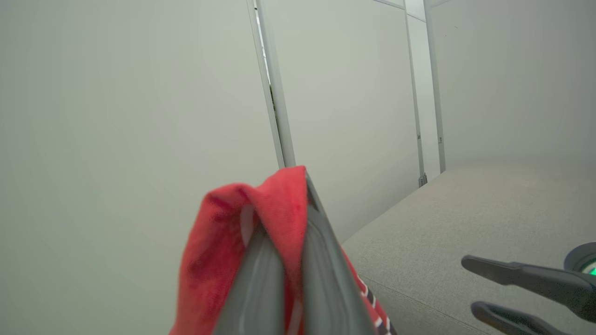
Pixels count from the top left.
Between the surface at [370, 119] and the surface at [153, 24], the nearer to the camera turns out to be the surface at [153, 24].
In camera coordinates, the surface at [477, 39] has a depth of 1.061 metres.
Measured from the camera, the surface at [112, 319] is 0.497 metres away.
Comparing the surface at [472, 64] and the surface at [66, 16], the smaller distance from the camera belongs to the surface at [66, 16].
